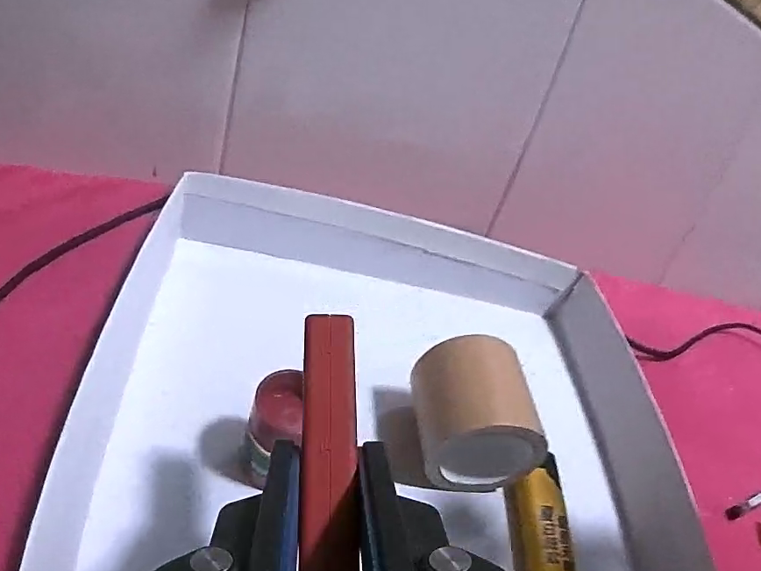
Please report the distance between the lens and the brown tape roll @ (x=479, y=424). ~18.9 cm
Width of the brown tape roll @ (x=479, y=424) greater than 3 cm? yep
